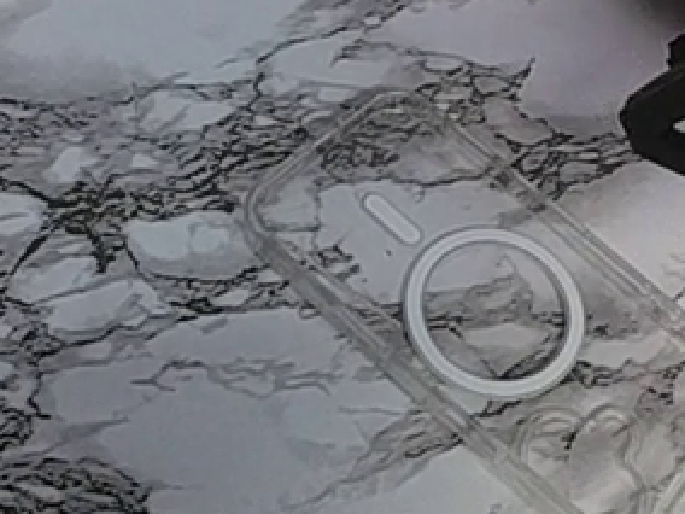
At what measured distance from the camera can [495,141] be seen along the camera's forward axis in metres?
0.27

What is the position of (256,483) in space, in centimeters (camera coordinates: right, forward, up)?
(-2.3, 20.9, -6.0)

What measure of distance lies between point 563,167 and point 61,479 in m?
0.18

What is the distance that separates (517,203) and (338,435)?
96 mm

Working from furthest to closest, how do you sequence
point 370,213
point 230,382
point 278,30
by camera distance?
point 278,30 > point 370,213 > point 230,382

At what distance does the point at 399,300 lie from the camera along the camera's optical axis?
0.778 feet

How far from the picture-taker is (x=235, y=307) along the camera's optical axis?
0.756ft

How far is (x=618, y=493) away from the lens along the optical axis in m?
0.22

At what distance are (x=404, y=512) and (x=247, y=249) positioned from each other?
0.09m

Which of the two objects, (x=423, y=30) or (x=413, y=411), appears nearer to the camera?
(x=413, y=411)

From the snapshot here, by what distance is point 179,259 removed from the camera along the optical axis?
9.25 inches

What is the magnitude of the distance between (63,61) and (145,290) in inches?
3.58

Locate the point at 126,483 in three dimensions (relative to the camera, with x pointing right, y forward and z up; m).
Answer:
(-0.057, 0.204, -0.060)

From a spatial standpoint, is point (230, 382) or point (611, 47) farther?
point (611, 47)

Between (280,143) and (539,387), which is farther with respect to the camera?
(280,143)

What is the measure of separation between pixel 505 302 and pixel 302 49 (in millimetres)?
112

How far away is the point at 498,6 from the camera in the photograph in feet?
0.98

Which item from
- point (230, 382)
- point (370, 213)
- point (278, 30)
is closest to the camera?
point (230, 382)

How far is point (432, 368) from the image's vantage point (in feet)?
0.75

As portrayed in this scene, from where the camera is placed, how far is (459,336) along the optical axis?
0.770 ft

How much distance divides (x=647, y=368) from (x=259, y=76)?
15.8 centimetres

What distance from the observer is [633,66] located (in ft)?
0.96

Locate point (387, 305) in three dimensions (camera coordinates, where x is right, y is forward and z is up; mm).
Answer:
(13, 236, -14)
